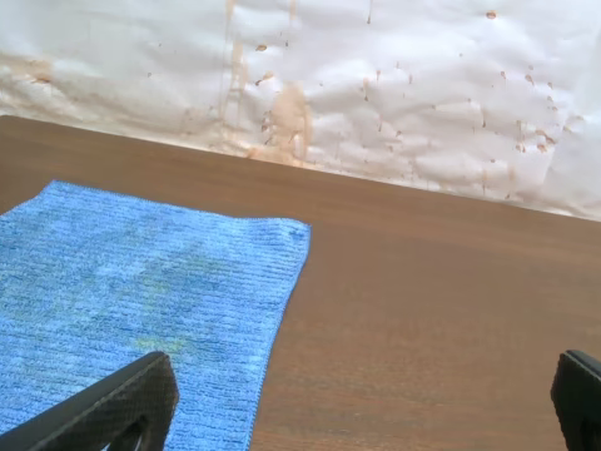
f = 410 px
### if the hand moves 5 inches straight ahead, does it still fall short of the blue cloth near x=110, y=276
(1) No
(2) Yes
(2) Yes

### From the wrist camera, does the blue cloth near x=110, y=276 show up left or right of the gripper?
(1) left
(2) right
(1) left

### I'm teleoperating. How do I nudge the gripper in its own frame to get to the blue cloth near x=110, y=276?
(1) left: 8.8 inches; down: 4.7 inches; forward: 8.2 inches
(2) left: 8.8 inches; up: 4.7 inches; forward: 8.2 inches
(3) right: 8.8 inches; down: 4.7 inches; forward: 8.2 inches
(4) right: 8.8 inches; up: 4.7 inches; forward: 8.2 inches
(1) left: 8.8 inches; down: 4.7 inches; forward: 8.2 inches

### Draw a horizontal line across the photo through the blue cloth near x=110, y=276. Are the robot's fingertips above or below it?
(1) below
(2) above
(1) below

